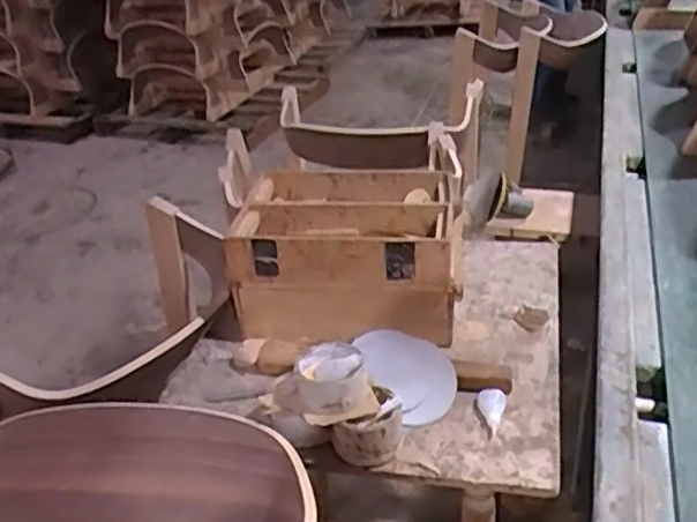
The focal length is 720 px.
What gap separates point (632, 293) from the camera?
42.73 inches

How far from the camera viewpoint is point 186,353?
109.8 cm

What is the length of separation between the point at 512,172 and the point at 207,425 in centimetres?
202.1

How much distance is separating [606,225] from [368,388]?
2.116 ft

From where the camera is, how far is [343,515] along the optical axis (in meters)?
1.552

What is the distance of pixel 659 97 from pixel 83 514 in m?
1.703

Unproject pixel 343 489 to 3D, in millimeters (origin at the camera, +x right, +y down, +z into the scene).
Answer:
(-11, 485, 1542)

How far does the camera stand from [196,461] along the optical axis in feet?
2.938

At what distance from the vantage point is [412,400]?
0.928 meters

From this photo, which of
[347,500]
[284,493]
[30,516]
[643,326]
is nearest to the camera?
[284,493]

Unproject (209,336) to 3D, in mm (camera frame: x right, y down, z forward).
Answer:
(-218, 118, 1136)

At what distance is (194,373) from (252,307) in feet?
0.424

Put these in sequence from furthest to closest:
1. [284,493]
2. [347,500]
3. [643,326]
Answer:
[347,500]
[643,326]
[284,493]

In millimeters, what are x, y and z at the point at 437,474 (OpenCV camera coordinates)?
(104, 248, 845)

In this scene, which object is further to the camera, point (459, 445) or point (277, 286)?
point (277, 286)

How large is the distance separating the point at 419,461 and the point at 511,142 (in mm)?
1934

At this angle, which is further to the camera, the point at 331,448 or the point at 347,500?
the point at 347,500

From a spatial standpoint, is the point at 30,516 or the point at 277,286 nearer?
the point at 30,516

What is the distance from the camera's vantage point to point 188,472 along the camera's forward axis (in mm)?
886

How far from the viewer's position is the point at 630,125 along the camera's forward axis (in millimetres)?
1741

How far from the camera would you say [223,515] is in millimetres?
867

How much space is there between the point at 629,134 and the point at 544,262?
61.1cm

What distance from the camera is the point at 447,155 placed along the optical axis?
5.444ft
